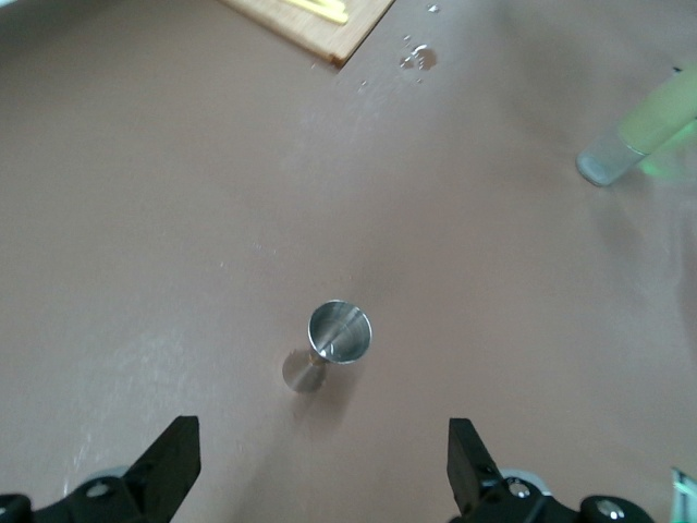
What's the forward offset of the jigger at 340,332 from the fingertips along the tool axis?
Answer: About 15.5 cm.
